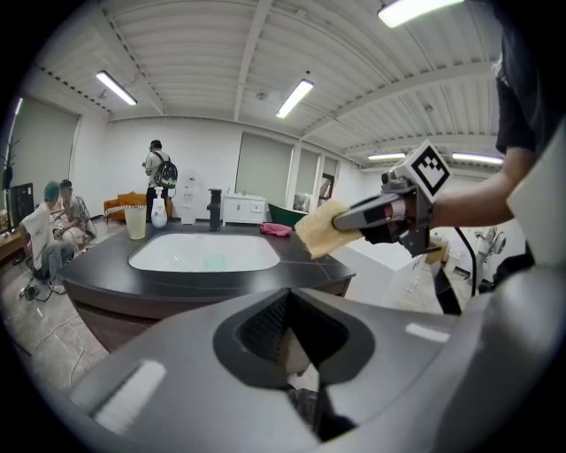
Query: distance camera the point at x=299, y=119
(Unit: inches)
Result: 110.5 in
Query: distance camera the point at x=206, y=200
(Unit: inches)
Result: 125.4 in
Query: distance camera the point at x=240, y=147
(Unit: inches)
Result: 128.6 in
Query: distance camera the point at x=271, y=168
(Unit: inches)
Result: 147.4 in
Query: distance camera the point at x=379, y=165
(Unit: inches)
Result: 163.5 in
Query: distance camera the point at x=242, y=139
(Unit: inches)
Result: 127.0 in
